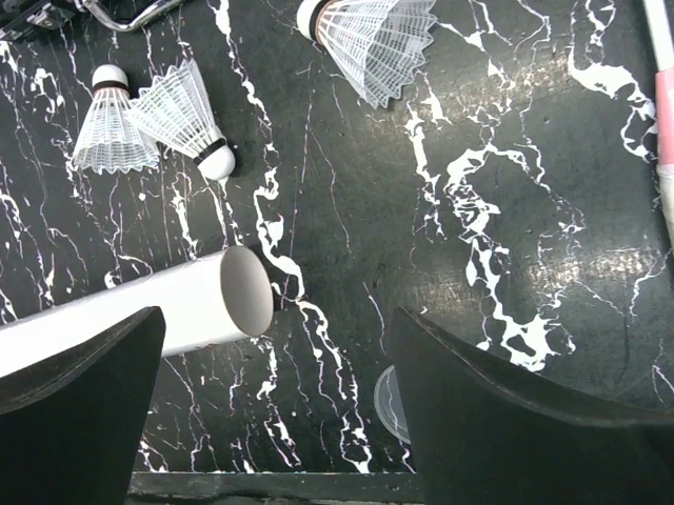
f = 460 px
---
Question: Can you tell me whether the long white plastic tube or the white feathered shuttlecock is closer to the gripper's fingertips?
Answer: the long white plastic tube

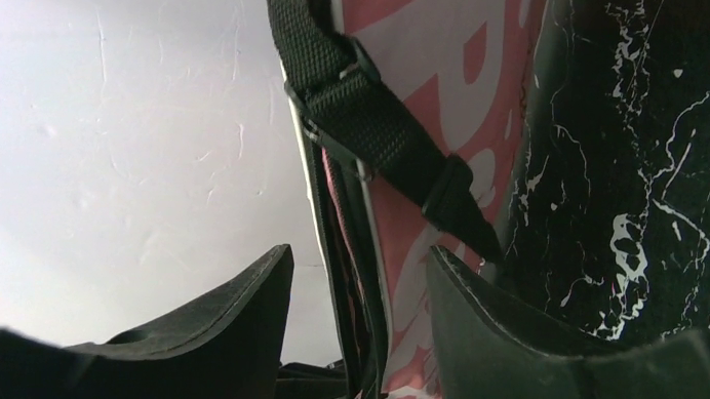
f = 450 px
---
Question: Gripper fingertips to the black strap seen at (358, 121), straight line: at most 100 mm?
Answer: yes

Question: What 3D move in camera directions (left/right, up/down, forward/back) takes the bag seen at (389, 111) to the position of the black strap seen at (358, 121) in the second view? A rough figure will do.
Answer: 9 mm left, then 3 mm down, then 2 mm back

